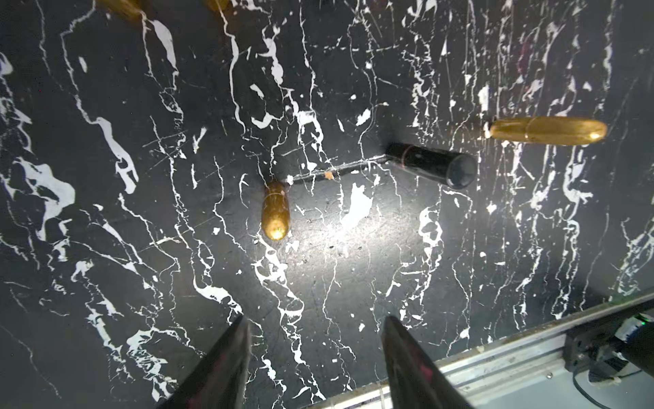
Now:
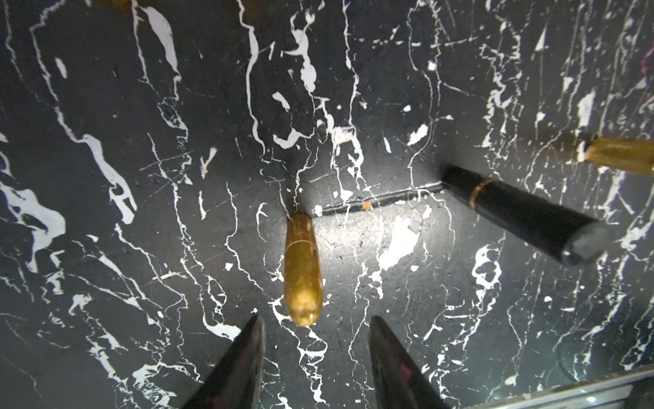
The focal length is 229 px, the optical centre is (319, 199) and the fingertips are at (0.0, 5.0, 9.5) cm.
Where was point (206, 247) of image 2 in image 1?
[197, 213]
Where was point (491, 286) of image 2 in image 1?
[435, 243]
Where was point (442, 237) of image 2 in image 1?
[391, 201]
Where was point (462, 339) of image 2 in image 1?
[418, 294]
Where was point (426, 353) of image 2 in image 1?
[389, 309]
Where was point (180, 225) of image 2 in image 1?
[175, 194]
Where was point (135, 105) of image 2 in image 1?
[141, 93]
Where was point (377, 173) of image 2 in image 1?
[335, 148]
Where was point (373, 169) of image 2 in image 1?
[331, 144]
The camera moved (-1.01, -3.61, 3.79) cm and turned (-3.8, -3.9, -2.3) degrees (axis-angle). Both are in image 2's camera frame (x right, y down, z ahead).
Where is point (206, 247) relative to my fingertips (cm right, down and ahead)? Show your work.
In image 1: (197, 213)
Lens distortion: small
Corrected for the turn = (197, 213) rotated by (3.8, 3.9, 2.3) degrees = (216, 193)
Shift in y = 193 - 247 = -54 px
Pixels from centre = 193 - 199 = -6 px
Depth = (focal length × move down - pixels from centre × move ahead) / shift = (229 × (-3.61) - (-6) × 3.79) / (-54) = (-826.69 - (-22.74)) / (-54) = -803.95 / (-54) = 14.9 cm
Right of the camera ≈ -7.4 cm
Down from the camera ≈ 2.9 cm
From the fingertips = (right, down, depth) - fingertips = (-7.4, 2.9, 14.9) - (0.0, 5.0, 9.5) = (-7.4, -2.1, 5.4) cm
Would the fingertips close on that exact spot? no
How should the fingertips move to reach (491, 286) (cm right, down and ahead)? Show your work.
In image 1: (435, 243)
Lens distortion: small
Corrected for the turn = (435, 243) rotated by (3.8, 3.9, 2.3) degrees = (452, 234)
Shift in y = 234 - 286 = -52 px
Pixels from centre = 234 - 199 = 35 px
Depth = (focal length × move down - pixels from centre × move ahead) / shift = (229 × (-3.61) - 35 × 3.79) / (-52) = (-826.69 - 132.65) / (-52) = -959.34 / (-52) = 18.4 cm
Right of the camera ≈ 13.8 cm
Down from the camera ≈ 6.6 cm
From the fingertips = (right, down, depth) - fingertips = (13.8, 6.6, 18.4) - (0.0, 5.0, 9.5) = (13.8, 1.6, 8.9) cm
Would the fingertips close on that exact spot? no
